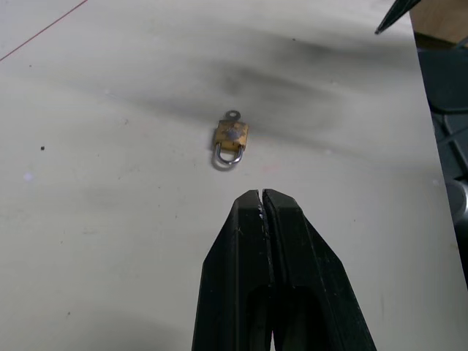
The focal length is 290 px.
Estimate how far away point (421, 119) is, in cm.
26.7
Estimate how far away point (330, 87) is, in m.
0.274
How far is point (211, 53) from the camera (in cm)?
28.2
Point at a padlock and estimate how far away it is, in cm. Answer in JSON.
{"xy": [231, 131], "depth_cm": 20.9}
